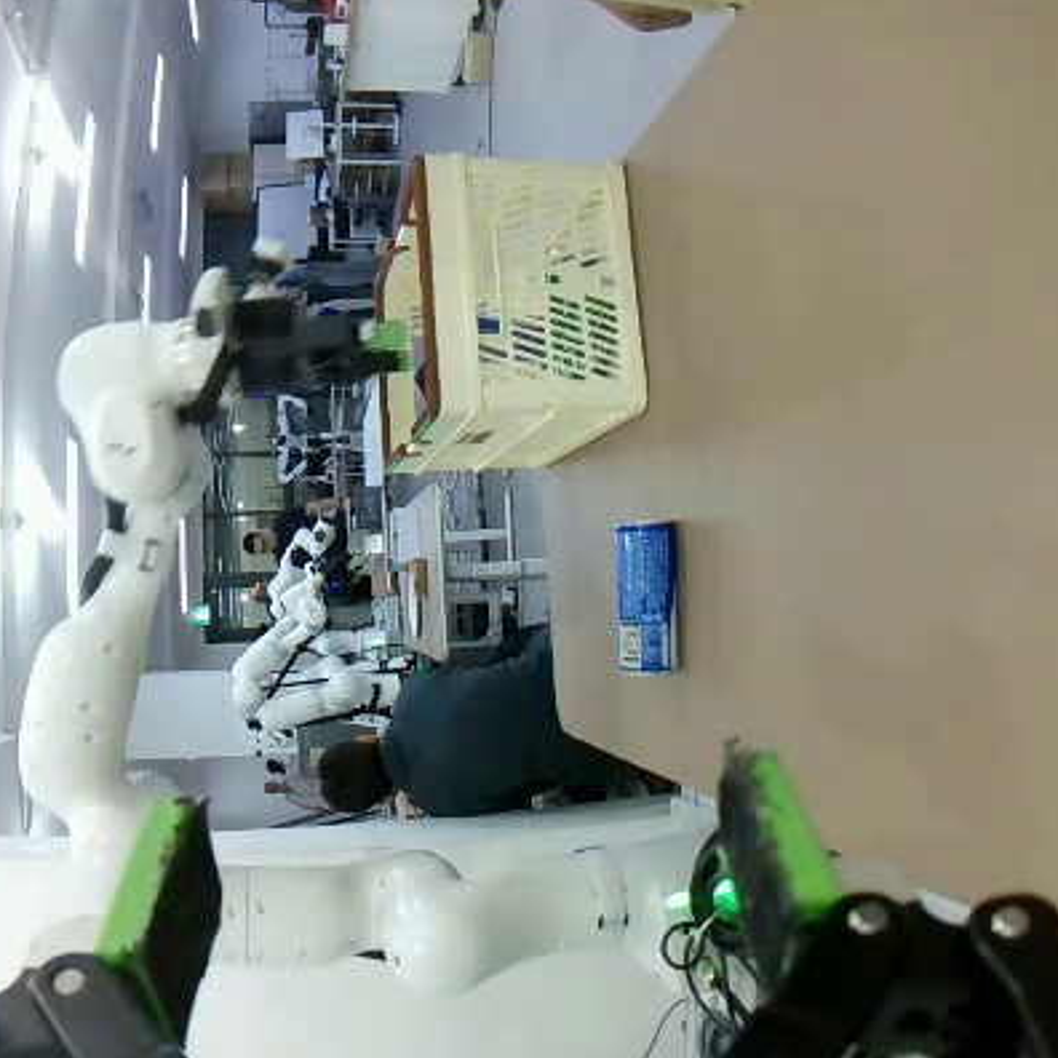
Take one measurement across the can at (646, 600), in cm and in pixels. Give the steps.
True span: about 13.4 cm
Edges: (646, 522), (646, 674)
Span in pixels = 674 - 522 = 152 px
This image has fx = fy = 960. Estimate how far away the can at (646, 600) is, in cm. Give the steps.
Depth = focal length * true span / span in pixels = 960 * 13.4 / 152 = 84.6 cm
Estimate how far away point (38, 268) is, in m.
3.924
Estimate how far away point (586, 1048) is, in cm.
159.2
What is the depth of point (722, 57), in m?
0.673
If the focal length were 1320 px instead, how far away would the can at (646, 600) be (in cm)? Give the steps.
Depth = focal length * true span / span in pixels = 1320 * 13.4 / 152 = 116.4 cm
